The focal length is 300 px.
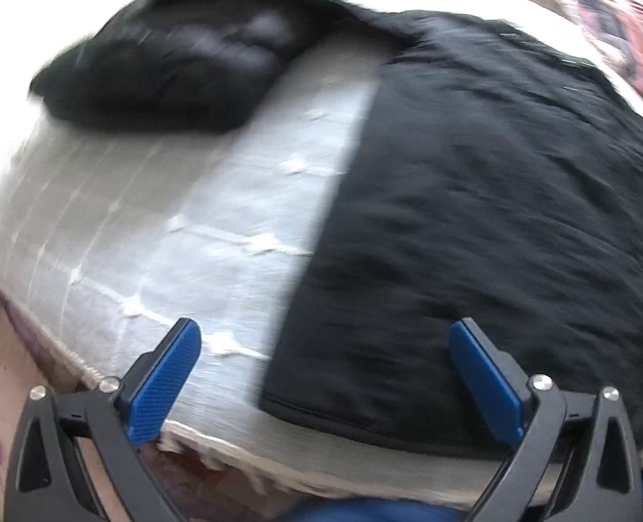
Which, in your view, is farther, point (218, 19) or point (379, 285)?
point (218, 19)

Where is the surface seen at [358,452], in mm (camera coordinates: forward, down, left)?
(116, 89, -17)

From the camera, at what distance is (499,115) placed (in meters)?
0.196

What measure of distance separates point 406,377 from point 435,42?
0.322 metres

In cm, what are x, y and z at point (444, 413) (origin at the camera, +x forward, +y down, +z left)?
(11.2, 6.9, -5.4)

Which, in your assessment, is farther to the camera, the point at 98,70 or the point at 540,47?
the point at 540,47

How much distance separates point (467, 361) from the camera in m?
0.096

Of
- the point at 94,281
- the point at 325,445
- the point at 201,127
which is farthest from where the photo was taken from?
the point at 201,127

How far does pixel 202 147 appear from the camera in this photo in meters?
0.213

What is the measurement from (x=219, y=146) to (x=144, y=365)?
18.4 cm

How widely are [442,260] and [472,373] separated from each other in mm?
69

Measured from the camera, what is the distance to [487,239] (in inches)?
5.86

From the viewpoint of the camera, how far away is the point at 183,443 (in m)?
0.119

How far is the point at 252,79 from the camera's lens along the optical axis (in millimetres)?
202

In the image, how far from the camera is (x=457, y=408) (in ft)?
0.367

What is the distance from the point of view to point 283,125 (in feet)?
0.720

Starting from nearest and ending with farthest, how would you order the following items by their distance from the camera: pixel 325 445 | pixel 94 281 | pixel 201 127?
pixel 325 445 → pixel 94 281 → pixel 201 127

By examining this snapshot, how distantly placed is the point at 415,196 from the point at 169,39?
9.80 inches

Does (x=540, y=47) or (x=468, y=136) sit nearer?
(x=468, y=136)

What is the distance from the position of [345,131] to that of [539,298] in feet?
0.589

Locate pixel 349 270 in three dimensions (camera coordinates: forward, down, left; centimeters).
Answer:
(14.5, 0.5, -1.3)

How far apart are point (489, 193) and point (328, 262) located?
0.112 meters

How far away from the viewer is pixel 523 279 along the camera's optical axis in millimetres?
137
